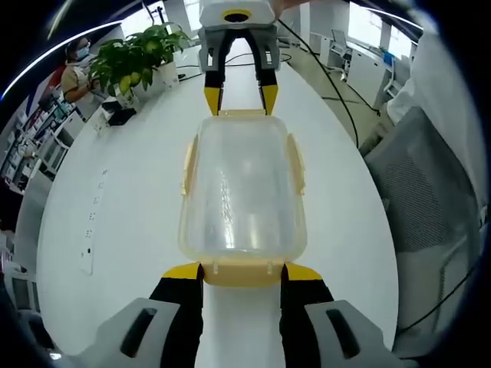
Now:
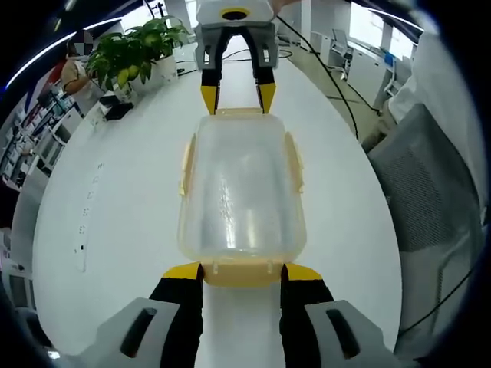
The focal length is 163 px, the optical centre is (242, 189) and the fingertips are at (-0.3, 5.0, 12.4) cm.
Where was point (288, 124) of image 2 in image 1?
[290, 126]
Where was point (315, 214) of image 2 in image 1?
[315, 217]
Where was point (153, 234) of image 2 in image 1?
[156, 238]
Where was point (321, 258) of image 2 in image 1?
[321, 259]
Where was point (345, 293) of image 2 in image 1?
[345, 293]
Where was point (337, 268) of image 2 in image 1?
[336, 269]
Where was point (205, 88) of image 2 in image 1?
[208, 90]
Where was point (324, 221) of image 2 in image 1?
[323, 224]
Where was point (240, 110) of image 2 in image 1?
[243, 112]
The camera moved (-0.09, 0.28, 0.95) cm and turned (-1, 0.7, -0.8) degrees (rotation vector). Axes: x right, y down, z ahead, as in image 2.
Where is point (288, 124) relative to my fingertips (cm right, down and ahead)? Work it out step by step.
In image 1: (290, 126)
Lens distortion: small
With the camera's turn undone = (290, 126) rotated by (1, -0.7, 0.8) degrees = (289, 124)
Parallax in x = 289 - 288 = 1 px, too small to triangulate
Depth ~ 29.2 cm
Right of the camera ~ 8.9 cm
Down from the camera ~ -12.8 cm
From the fingertips = (right, down, depth) - fingertips = (8.9, -12.8, 29.2) - (-0.3, 5.0, 12.4) = (9.2, -17.8, 16.8) cm
Would closing now pinch that exact spot? no
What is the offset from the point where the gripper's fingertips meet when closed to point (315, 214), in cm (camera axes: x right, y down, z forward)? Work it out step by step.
In image 1: (315, 217)
Lens distortion: small
With the camera's turn undone = (315, 217) rotated by (1, -0.7, 0.8) degrees = (312, 215)
Parallax in x = 312 - 315 = -3 px, too small to triangulate
Depth ~ 20.4 cm
Right of the camera ~ 10.0 cm
Down from the camera ~ 3.3 cm
From the fingertips = (right, down, depth) - fingertips = (10.0, 3.3, 20.4) - (-0.3, 5.0, 12.4) = (10.3, -1.7, 8.0) cm
Would closing now pinch that exact spot? no
